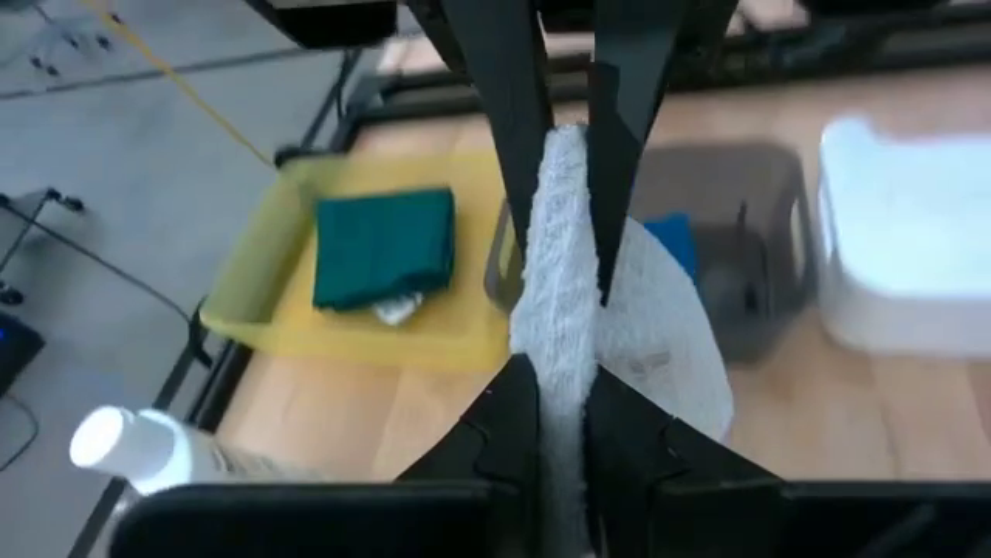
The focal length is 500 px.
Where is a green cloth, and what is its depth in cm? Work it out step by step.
Pixel: (383, 233)
Edges: (316, 257), (453, 242)
Apparent span = sqrt((453 - 316)^2 + (257 - 242)^2) = 138 px
True span: about 11.7 cm
Depth = focal length * true span / apparent span = 500 * 11.7 / 138 = 42.4 cm
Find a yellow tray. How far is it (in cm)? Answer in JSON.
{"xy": [259, 310], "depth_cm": 43.2}
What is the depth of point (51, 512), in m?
1.420
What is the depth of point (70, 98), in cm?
260.0
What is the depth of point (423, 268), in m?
0.381
